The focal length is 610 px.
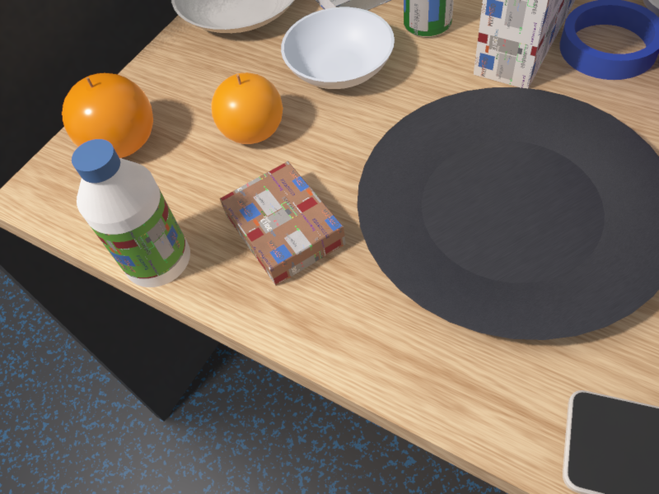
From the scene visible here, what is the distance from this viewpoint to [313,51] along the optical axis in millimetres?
666

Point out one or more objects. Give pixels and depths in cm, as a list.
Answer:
- bowl (338, 47): 67.0 cm
- box (283, 222): 51.8 cm
- bottle (129, 215): 45.0 cm

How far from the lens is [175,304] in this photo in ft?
1.695

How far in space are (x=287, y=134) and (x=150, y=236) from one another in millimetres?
196

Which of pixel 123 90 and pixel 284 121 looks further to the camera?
pixel 284 121

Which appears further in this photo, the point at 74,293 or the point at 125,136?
the point at 74,293

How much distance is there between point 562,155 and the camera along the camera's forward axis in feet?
1.830

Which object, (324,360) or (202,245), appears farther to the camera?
(202,245)

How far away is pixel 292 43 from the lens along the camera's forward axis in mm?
651

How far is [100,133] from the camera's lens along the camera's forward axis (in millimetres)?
561

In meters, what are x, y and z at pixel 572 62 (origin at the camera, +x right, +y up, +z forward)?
(0.246, 0.186, 0.620)

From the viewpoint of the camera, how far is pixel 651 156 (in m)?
0.529

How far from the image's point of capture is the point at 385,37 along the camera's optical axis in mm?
641

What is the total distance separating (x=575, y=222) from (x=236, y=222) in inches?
11.34

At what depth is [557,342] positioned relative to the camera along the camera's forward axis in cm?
46.5

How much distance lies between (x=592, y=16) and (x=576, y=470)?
471 millimetres

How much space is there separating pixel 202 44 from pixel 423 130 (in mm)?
292

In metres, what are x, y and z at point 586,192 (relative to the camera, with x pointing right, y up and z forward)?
(0.223, 0.048, 0.533)
